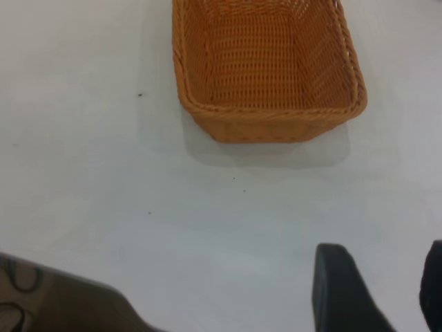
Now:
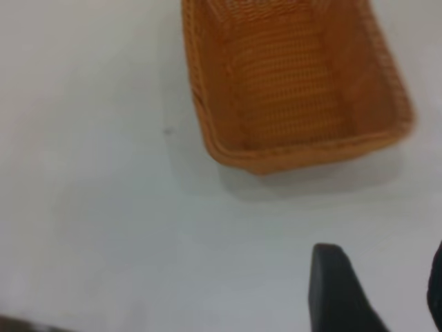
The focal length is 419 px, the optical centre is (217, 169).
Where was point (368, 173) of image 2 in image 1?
[319, 157]
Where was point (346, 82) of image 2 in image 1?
[311, 76]
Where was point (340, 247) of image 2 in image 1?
[286, 215]
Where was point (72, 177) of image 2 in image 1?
[39, 120]
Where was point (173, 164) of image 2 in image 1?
[141, 123]
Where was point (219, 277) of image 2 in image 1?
[170, 227]
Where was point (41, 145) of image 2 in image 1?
[13, 87]
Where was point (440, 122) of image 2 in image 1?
[386, 125]
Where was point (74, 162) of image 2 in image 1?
[44, 106]
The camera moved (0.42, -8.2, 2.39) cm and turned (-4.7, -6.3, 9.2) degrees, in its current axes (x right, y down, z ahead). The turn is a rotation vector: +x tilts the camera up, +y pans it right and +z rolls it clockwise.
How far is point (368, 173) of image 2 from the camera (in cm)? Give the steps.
In image 1: (319, 157)
Lens distortion: small
With the camera's turn undone = (319, 157) rotated by (4.7, 6.3, -9.2) degrees = (364, 101)
Parallax in y = 101 - 173 = -72 px
Pixels from centre = 101 - 169 = -68 px
Depth = (focal length * move down - pixels from centre * move ahead) / parallax = (419 * (-8.2) - (-68) * 2.39) / (-72) = (-3435.8 - (-162.52)) / (-72) = -3273.28 / (-72) = 45.5 cm
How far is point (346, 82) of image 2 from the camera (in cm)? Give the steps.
In image 1: (311, 76)
Lens distortion: small
With the camera's turn undone = (311, 76) rotated by (4.7, 6.3, -9.2) degrees = (343, 17)
Parallax in y = 17 - 82 = -65 px
Pixels from centre = 17 - 169 = -152 px
Depth = (focal length * move down - pixels from centre * move ahead) / parallax = (419 * (-8.2) - (-152) * 2.39) / (-65) = (-3435.8 - (-363.28)) / (-65) = -3072.52 / (-65) = 47.3 cm
